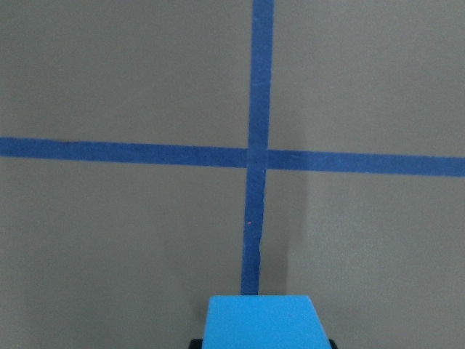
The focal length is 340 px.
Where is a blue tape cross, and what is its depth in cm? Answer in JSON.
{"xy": [258, 156], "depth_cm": 16.8}
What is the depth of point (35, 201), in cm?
17.3
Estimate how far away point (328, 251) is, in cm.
17.8
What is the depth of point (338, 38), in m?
0.156
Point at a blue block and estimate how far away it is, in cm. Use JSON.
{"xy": [262, 320], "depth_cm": 13.9}
